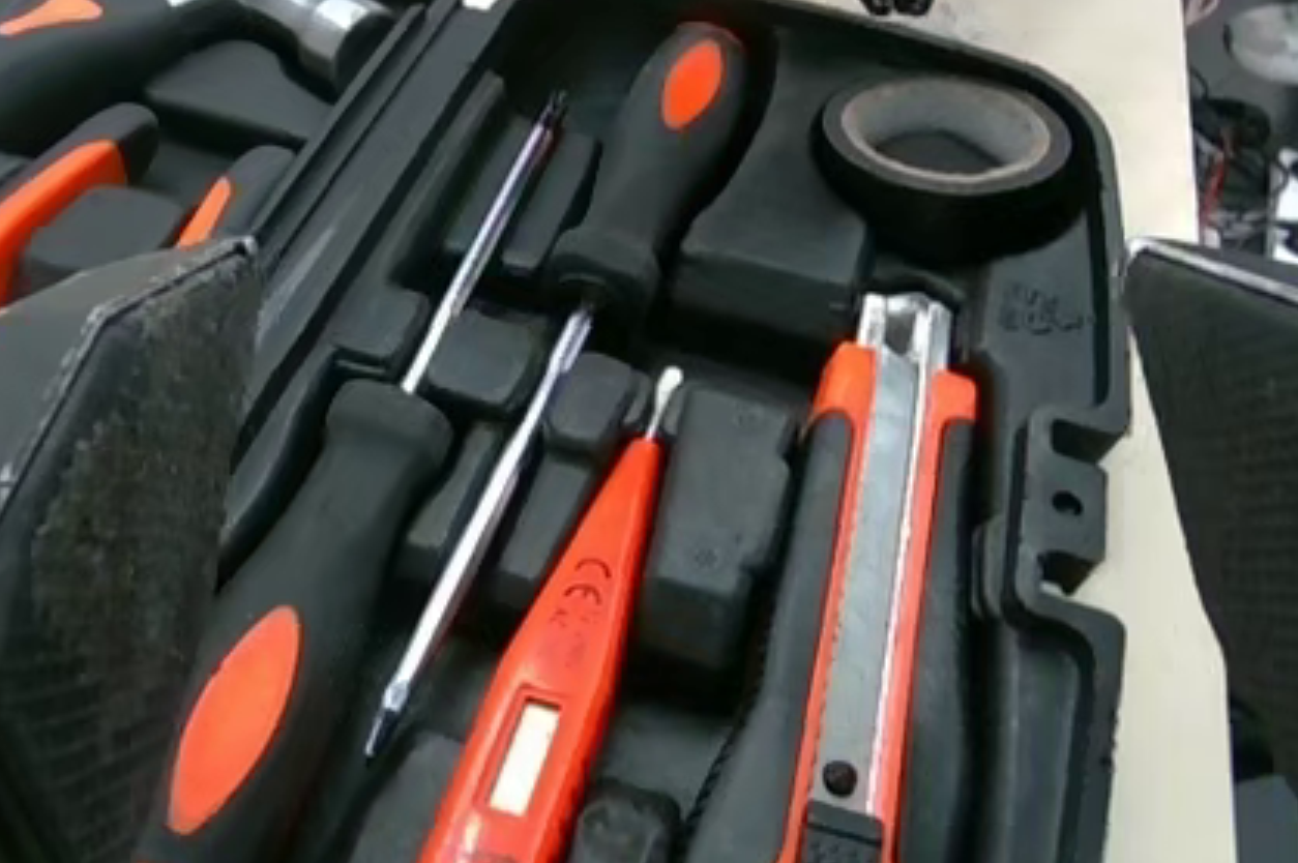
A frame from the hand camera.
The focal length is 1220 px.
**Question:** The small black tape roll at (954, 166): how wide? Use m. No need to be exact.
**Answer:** roughly 0.05 m

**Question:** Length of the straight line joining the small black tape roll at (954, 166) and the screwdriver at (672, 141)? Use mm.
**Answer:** I'd say 63 mm.

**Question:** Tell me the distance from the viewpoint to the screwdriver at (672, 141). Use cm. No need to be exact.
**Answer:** I'd say 25 cm.

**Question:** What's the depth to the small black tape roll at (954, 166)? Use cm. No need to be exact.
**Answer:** Roughly 26 cm.

